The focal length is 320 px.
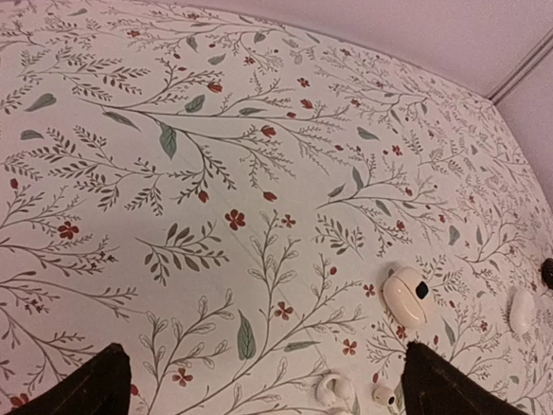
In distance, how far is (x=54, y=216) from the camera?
19.5cm

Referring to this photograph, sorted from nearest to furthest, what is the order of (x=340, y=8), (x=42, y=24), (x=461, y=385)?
(x=461, y=385) < (x=42, y=24) < (x=340, y=8)

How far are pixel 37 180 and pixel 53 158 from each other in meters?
0.02

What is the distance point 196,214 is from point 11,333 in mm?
162

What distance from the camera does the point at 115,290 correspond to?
0.19 m

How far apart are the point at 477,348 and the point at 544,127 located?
638 millimetres

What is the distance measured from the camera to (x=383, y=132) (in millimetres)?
387

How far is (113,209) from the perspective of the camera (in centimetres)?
21.6

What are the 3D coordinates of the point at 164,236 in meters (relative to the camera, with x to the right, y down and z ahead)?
(-0.081, 0.021, 0.223)

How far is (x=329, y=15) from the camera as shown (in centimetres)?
46.1

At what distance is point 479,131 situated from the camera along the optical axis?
0.53 metres

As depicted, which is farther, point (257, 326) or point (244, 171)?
point (244, 171)

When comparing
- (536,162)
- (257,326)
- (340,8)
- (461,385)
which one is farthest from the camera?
(536,162)

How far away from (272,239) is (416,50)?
526 millimetres

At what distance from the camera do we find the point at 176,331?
0.20 m

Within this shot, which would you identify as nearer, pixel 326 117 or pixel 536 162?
pixel 326 117

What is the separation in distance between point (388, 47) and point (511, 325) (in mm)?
504

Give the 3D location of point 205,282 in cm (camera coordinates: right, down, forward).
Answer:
(-4.9, 5.3, 21.8)

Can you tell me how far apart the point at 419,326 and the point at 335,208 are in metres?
0.13

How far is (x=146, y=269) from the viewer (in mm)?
207

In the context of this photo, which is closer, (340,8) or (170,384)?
(170,384)

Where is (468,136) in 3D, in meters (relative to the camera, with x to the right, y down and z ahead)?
(0.339, -0.123, 0.494)

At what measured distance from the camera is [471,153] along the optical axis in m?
0.47
